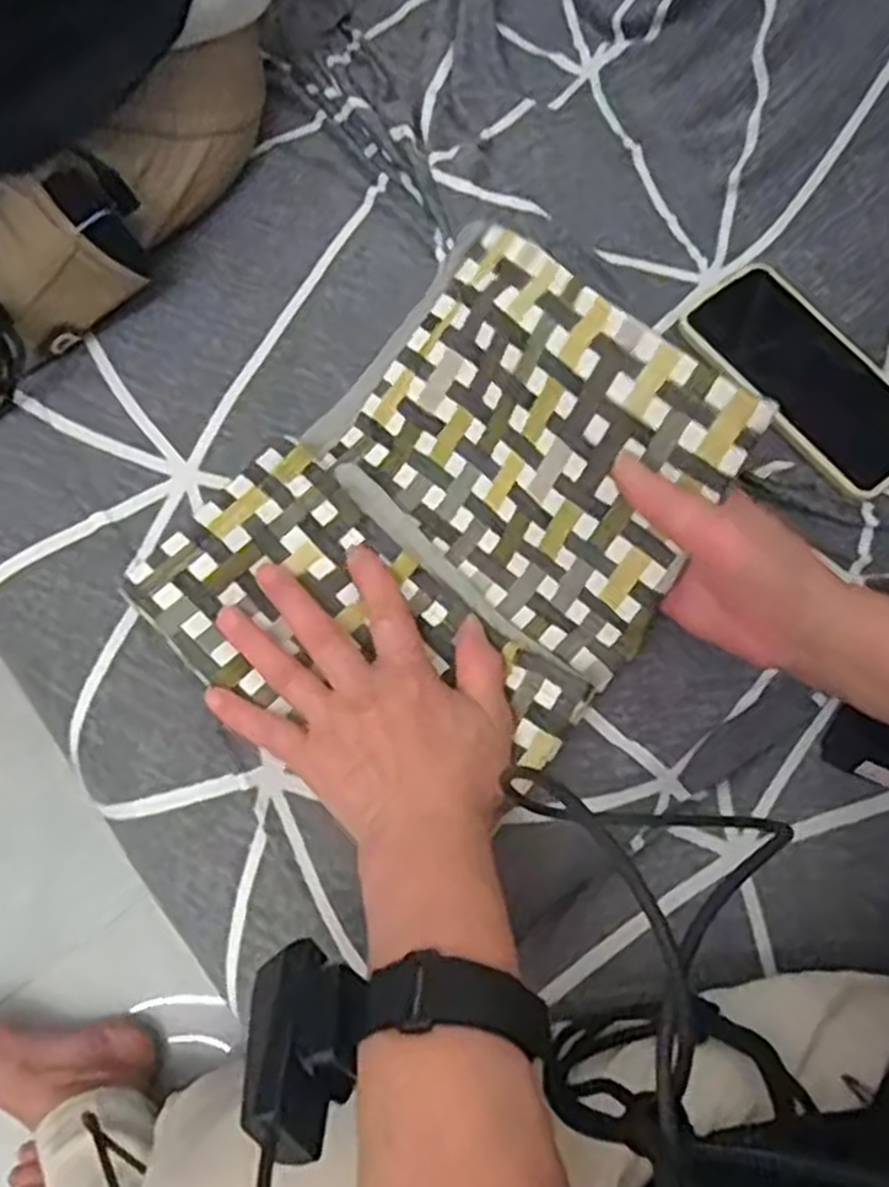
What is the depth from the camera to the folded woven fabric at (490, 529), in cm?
43.2
